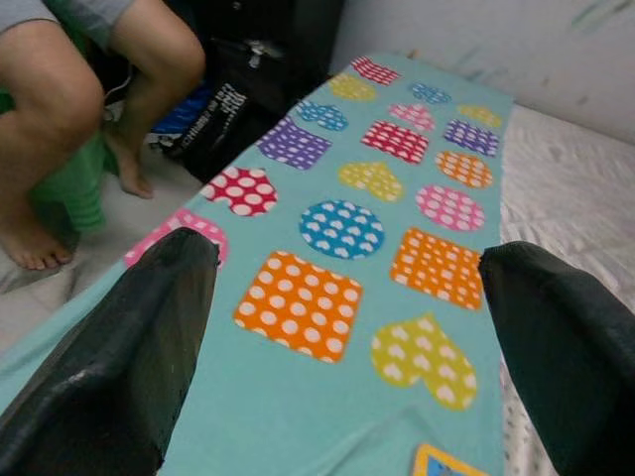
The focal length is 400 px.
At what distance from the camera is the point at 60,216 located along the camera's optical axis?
1008 millimetres

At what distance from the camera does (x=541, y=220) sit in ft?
2.534

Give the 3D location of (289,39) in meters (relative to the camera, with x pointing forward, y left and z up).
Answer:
(1.081, 0.080, 0.530)

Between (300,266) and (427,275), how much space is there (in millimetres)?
189

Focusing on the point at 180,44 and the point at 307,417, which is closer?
the point at 307,417

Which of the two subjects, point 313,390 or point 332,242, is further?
point 332,242

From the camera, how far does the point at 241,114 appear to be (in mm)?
1146

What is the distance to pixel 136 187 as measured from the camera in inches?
45.41

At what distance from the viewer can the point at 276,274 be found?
52.8 cm

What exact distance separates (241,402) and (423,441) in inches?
7.19

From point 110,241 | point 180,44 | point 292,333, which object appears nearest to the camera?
point 292,333

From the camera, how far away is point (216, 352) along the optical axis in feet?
1.396

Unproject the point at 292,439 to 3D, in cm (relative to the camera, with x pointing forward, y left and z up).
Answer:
(37.2, 2.5, -18.7)

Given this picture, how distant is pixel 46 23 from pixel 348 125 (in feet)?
1.860

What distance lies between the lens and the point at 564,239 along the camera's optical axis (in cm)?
74.2

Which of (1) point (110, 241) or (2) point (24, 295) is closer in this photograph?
(2) point (24, 295)

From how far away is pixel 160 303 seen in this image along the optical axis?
67 millimetres

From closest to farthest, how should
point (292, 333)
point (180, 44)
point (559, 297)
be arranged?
point (559, 297), point (292, 333), point (180, 44)

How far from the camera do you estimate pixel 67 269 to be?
948 millimetres

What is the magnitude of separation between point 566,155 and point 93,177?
1189 millimetres

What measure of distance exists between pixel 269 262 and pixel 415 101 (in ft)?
2.385

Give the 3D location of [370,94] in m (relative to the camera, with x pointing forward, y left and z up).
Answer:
(1.030, -0.132, 0.362)

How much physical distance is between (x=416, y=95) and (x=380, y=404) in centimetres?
89.7
